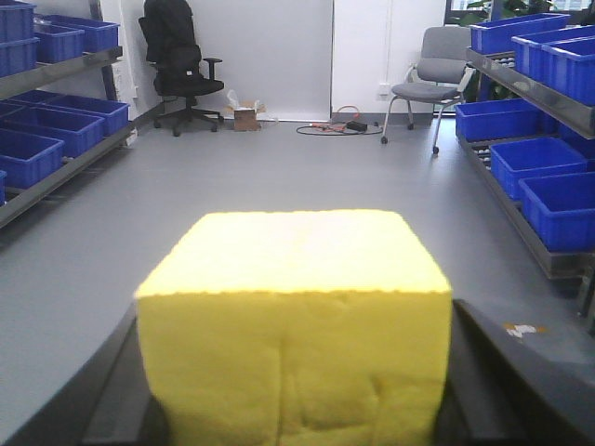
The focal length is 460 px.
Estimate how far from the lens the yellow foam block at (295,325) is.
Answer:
7.6 cm
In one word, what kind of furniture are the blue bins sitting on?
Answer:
Shelves
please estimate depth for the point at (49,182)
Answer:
243.6 cm
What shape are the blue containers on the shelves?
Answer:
Rectangular, open-topped bins
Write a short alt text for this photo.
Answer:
A blurry yellow object fills the foreground of a grey-floored room with office chairs at the back and shelves on both sides.
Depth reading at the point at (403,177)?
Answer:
292.4 cm
